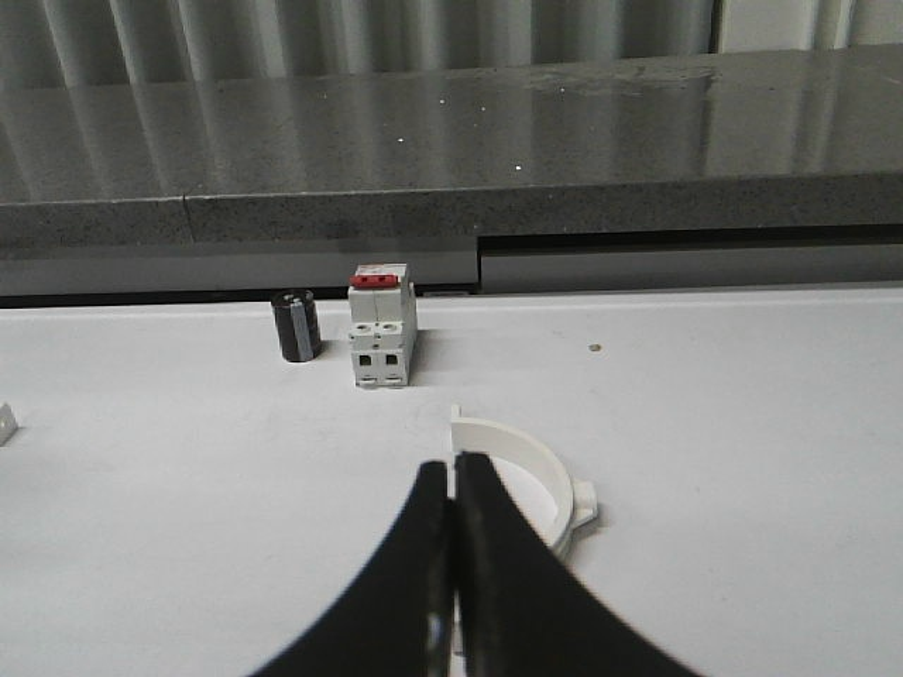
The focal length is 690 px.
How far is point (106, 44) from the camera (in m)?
1.130
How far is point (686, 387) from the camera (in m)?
0.450
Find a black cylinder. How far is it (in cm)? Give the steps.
Location: (292, 306)
Edges: (290, 291), (305, 360)
Size in the image = sqrt((305 - 290)**2 + (360 - 291)**2) = 71 px
Actual size ~ 5.1 cm
Distance from the camera = focal length * actual size / size in the image = 690 * 5.1 / 71 = 49.6 cm
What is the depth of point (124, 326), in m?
0.572
